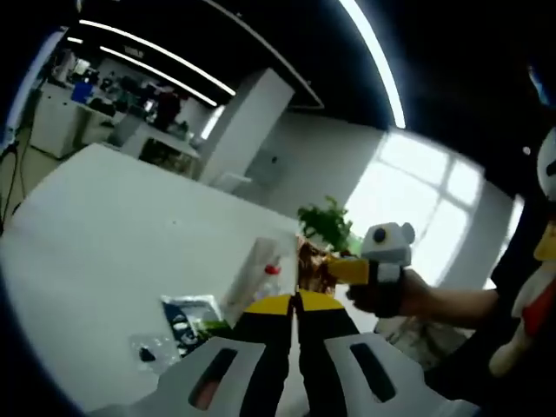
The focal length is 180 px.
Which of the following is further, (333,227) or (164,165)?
(164,165)

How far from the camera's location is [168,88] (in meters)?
3.63

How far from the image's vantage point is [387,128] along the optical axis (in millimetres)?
2411

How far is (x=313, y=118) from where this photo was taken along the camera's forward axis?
131.99 inches

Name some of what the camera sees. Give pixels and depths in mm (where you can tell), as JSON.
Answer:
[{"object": "round white bench", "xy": [78, 217]}, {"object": "crinkled gold foil sachet", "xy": [310, 264], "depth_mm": 146}, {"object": "table", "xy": [95, 217]}]

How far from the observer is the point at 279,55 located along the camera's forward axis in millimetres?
2068

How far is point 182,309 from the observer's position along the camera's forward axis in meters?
0.26

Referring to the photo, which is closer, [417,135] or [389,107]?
[417,135]

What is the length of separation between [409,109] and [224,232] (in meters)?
3.04

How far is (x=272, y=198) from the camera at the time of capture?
3.41 meters

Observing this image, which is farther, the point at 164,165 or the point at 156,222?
the point at 164,165

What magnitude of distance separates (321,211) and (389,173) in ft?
6.00

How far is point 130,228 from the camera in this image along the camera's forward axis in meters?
0.35

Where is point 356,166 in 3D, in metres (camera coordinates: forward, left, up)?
(2.630, -1.142, 0.631)

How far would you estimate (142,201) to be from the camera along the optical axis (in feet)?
1.59

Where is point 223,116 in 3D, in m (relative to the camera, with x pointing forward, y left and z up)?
(2.780, 1.001, 1.550)

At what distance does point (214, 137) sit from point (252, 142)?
0.66 m

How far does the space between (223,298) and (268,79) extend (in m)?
3.16
